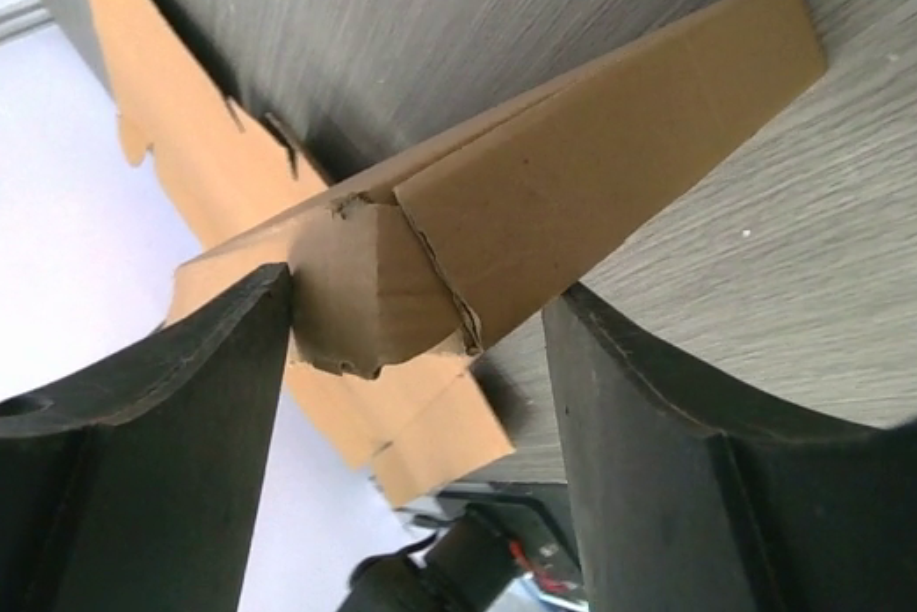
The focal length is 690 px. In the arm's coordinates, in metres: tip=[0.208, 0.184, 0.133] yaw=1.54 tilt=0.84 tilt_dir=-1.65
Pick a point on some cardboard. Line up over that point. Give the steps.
Cardboard: pixel (445, 245)
Going straight down, the gripper lands at: (416, 288)
Gap right in the picture ≈ 0.016 m
Gap up in the picture ≈ 0.036 m
Picture right, in the arm's axes = (cos(yaw), sin(yaw)) = (cos(1.54), sin(1.54)) = (0.031, 1.000)
Picture up, in the arm's axes = (-sin(yaw), cos(yaw)) = (-1.000, 0.031)
Move = gap right * picture right + gap up * picture up = 0.016 * (0.031, 1.000) + 0.036 * (-1.000, 0.031) = (-0.036, 0.017) m
Goal = tip + move = (0.208, 0.184) + (-0.036, 0.017) = (0.172, 0.201) m
Length of the move = sqrt((-0.036)^2 + 0.017^2) = 0.040 m
Lined up already (within 0.02 m)? 0.040 >= 0.02, so no
